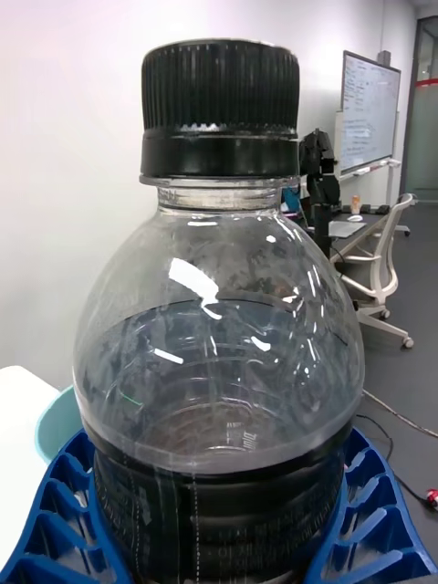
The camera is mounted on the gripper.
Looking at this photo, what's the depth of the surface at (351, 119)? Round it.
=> Somewhere near 10 feet.
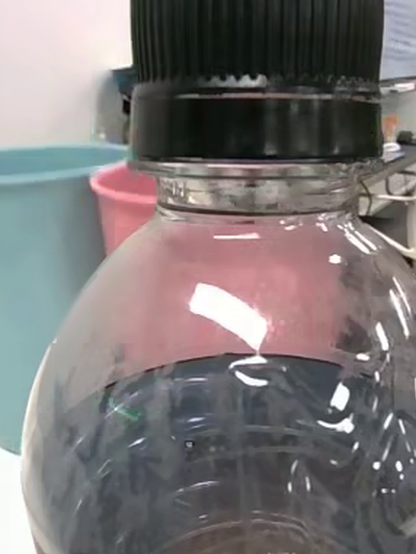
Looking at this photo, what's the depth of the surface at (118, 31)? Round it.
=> Somewhere near 7 feet.
